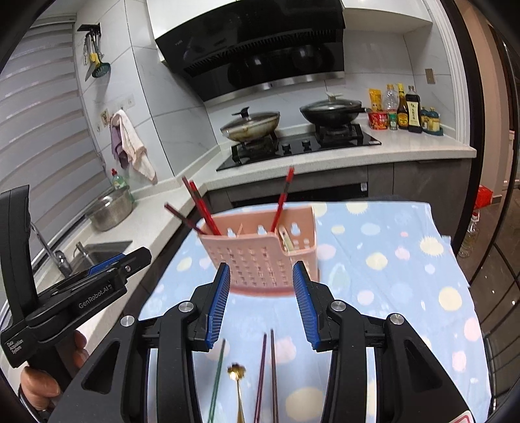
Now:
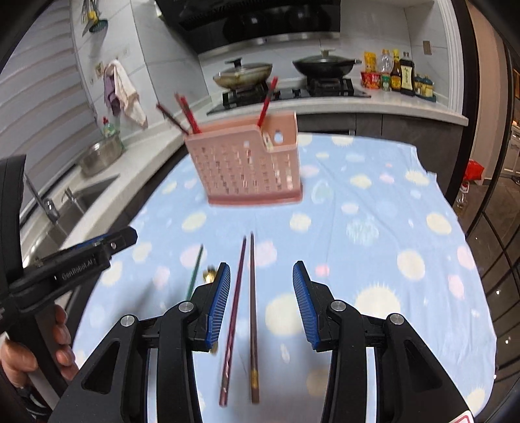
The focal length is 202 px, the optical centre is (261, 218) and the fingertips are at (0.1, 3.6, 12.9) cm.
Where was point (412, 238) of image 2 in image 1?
[423, 322]
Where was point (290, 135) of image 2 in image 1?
[307, 227]
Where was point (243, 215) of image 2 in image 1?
[262, 308]
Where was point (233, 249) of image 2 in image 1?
[254, 344]
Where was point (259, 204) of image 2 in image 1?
[277, 295]
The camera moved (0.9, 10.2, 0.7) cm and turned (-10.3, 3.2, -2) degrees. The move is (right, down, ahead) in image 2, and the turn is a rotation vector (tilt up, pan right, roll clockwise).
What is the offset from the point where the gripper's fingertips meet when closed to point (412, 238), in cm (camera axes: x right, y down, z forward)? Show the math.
Same point in image 1: (423, 322)
Lens distortion: too large to triangulate
Estimated depth ≈ 24.5 cm
Right of the camera ≈ 23.2 cm
Down from the camera ≈ 2.9 cm
Offset = (right, down, depth) - fingertips = (23.2, 2.9, 24.5) - (0.1, 3.6, 12.9) = (23.1, -0.7, 11.6) cm
Between the fingers? no
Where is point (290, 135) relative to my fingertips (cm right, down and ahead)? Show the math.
Same point in image 1: (307, 227)
Lens distortion: too large to triangulate
Estimated depth ≈ 31.9 cm
Right of the camera ≈ 4.9 cm
Down from the camera ≈ -14.2 cm
Offset = (right, down, depth) - fingertips = (4.9, -14.2, 31.9) - (0.1, 3.6, 12.9) = (4.8, -17.8, 19.0) cm
Between the fingers? no
